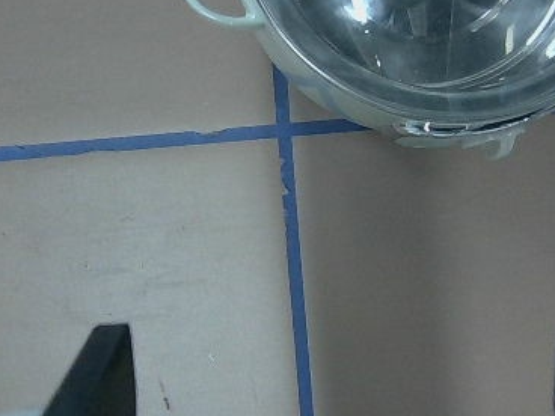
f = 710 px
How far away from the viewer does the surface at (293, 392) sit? Around 0.524 m.
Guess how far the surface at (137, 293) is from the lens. About 0.516 m from the camera.
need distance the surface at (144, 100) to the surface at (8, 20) 0.110 m
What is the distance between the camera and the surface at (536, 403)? I'd estimate 0.523 m.
